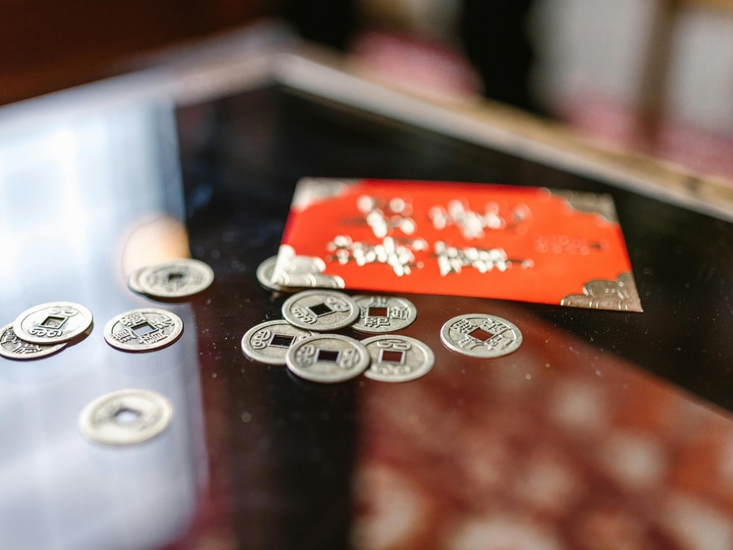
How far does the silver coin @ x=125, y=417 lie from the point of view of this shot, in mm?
~273 millimeters.
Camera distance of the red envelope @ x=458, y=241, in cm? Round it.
~35 centimeters.
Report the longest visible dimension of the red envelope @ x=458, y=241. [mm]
~109 millimeters.
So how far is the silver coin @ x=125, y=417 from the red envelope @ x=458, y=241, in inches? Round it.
~5 inches.
